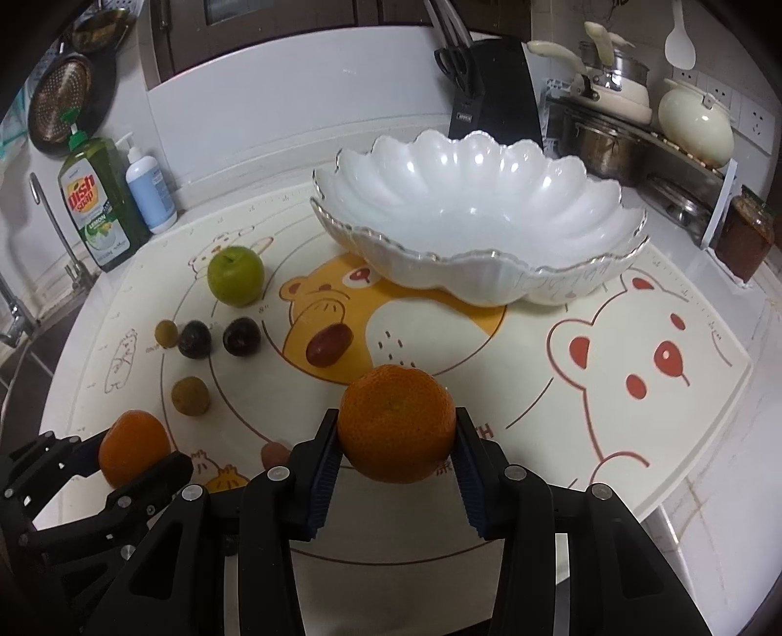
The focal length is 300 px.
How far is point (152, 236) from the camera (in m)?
0.37
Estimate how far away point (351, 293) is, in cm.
22.6
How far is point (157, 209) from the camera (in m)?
0.34
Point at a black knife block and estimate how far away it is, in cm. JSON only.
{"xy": [501, 109], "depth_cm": 36.3}
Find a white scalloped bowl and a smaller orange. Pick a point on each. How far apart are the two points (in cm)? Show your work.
White scalloped bowl: at (492, 224), depth: about 27.4 cm
Smaller orange: at (397, 418), depth: about 9.7 cm
Gap across the image: about 16.9 cm
Depth gap = 27.4 - 9.7 = 17.7 cm
Distance = sqrt(gap across the image^2 + depth gap^2) = sqrt(16.9^2 + 17.7^2) = 24.5 cm
